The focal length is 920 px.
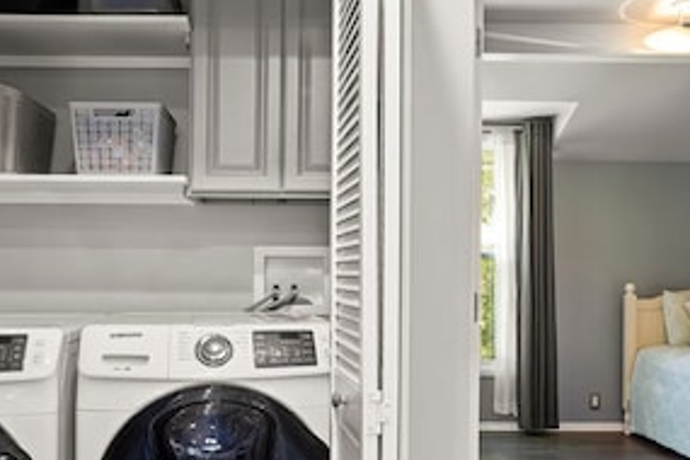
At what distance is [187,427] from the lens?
2216mm

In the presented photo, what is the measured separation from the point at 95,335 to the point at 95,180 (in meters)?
0.54

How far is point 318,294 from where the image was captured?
2.97 m

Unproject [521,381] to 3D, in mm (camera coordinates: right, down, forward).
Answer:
(1188, 1026, 6240)

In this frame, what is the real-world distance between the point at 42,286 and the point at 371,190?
5.63 feet

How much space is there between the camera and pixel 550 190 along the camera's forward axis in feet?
20.5

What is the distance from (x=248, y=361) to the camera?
87.8 inches

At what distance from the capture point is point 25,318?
2.52m

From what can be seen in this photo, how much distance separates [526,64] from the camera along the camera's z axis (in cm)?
531

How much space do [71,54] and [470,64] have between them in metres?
1.44

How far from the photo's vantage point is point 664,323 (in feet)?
20.4

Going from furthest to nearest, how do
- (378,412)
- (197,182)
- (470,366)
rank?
1. (197,182)
2. (470,366)
3. (378,412)

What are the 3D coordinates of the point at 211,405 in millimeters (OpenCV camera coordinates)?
(-325, 428, 2215)

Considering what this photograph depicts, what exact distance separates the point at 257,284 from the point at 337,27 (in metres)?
1.15

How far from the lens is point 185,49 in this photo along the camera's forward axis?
2884mm

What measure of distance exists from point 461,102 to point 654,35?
3.60m

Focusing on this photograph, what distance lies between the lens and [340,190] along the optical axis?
2010mm

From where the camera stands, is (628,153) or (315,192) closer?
(315,192)

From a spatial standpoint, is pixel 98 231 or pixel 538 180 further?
pixel 538 180

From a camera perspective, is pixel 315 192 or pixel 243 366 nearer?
pixel 243 366

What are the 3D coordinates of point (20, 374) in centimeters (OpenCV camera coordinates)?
(-76, 34, 213)

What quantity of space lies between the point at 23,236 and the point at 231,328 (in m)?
1.06

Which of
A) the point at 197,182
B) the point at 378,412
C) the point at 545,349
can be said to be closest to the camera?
the point at 378,412
